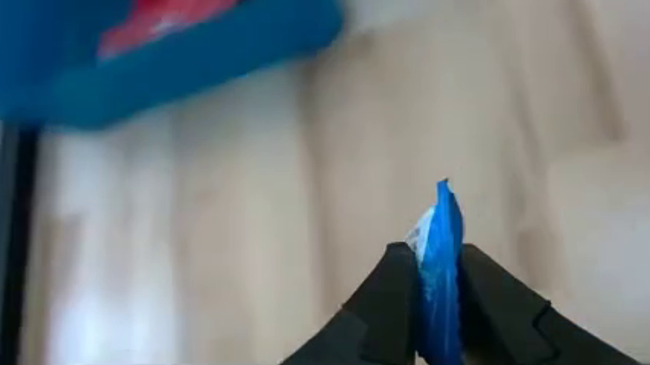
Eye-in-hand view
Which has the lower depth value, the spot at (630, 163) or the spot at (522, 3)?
The spot at (630, 163).
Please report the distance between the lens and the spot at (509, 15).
26.8 centimeters.
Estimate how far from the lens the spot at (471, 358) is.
8.5 centimeters.
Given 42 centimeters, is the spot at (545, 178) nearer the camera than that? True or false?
True.
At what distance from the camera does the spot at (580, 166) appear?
23.3 centimeters.
